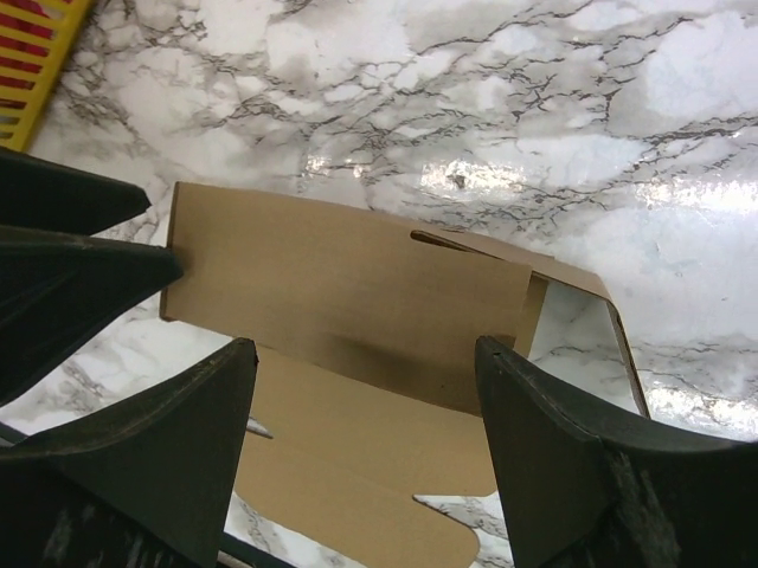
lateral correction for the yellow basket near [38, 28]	22.6 centimetres left
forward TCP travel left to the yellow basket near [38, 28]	25.7 centimetres
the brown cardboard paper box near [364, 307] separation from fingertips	1.9 centimetres
